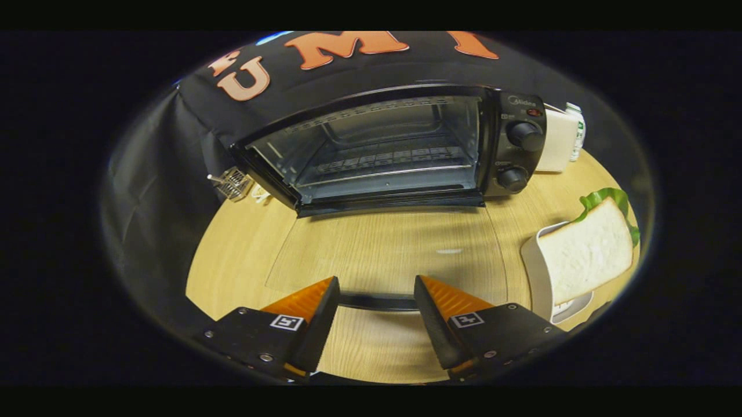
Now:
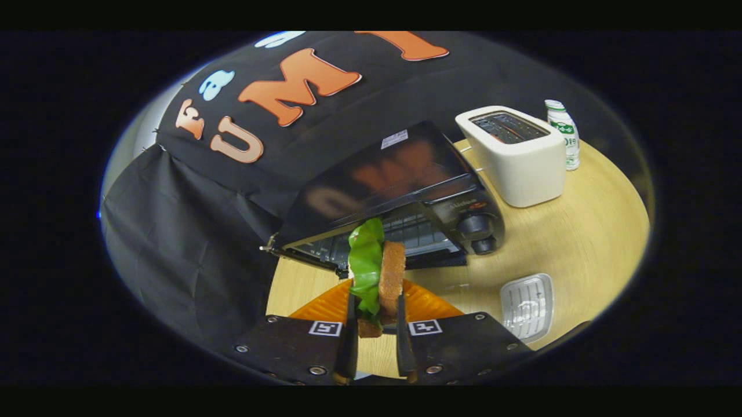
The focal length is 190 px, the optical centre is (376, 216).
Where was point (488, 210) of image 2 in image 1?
[539, 122]
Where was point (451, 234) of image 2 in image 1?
[501, 141]
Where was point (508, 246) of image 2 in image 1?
[520, 201]
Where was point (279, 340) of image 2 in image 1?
on the gripper
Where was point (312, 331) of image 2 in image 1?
on the gripper
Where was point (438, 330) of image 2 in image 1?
on the gripper
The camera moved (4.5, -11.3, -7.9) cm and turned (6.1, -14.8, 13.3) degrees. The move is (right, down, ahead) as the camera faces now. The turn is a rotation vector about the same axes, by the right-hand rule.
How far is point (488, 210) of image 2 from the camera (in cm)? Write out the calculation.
In image 1: (539, 122)
Lens distortion: too large to triangulate
Depth ≈ 15.0 cm
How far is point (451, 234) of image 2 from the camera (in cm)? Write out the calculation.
In image 1: (501, 141)
Lens distortion: too large to triangulate
Depth ≈ 18.6 cm
